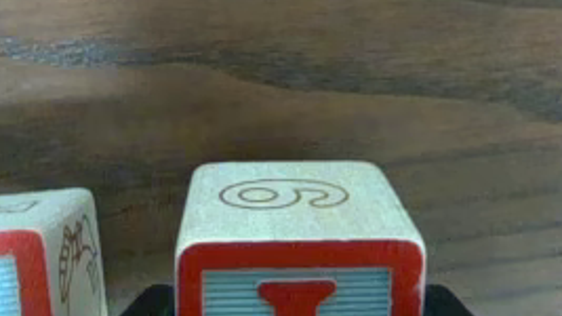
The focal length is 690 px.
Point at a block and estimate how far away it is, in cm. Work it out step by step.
Pixel: (297, 253)
Edge pixels: (177, 308), (419, 308)
Size in pixels = 419 − 177 = 242 px
True size ≈ 2.9 cm
Distance from the camera = focal length × true size ÷ size in pixels = 690 × 2.9 ÷ 242 = 8.3 cm
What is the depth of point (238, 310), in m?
0.080
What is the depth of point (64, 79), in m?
0.114
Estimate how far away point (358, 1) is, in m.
0.118
